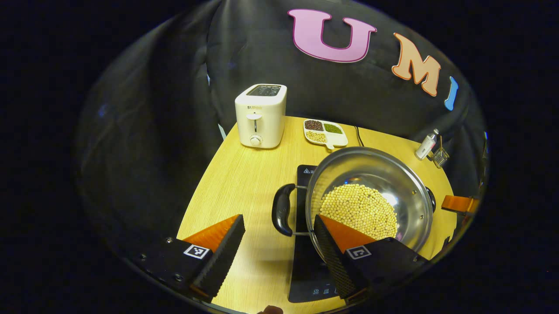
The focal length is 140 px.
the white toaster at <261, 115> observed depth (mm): 314
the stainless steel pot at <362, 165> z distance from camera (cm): 25.7
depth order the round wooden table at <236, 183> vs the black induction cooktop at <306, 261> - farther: round wooden table
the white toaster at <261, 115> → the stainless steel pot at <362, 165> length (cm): 26.2
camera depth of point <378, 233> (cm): 18.2
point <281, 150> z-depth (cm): 40.3
